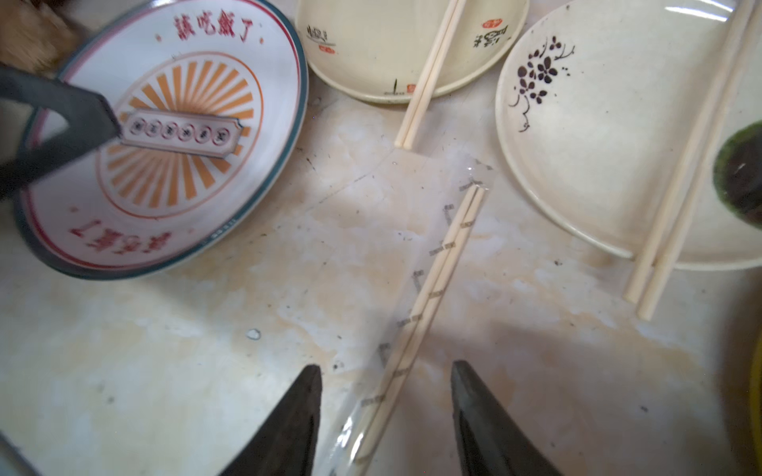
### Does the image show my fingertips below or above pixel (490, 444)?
Above

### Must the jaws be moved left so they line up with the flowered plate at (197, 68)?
Yes

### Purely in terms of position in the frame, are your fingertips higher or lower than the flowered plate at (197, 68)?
Lower

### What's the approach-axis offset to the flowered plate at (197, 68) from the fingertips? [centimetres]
17.1

